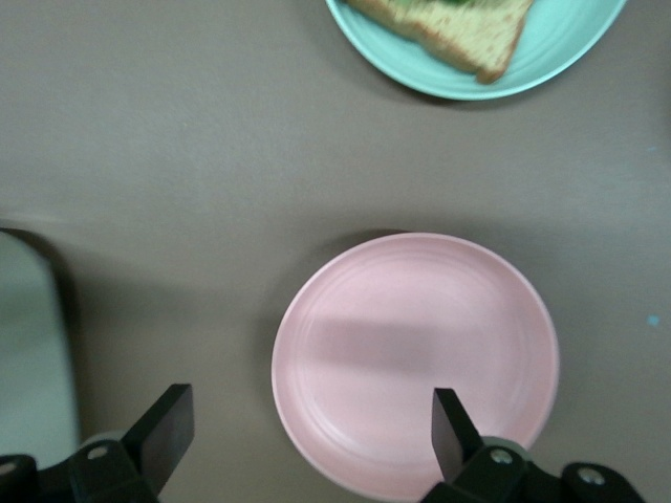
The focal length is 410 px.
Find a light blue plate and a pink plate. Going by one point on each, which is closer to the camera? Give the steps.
Light blue plate: at (562, 28), depth ≈ 26.2 cm
Pink plate: at (409, 314), depth ≈ 29.8 cm
Compare the depths: 26.2 < 29.8
Closer: light blue plate
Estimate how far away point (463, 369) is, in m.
0.30
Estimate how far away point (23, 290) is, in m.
0.25
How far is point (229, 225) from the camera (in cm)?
28.9
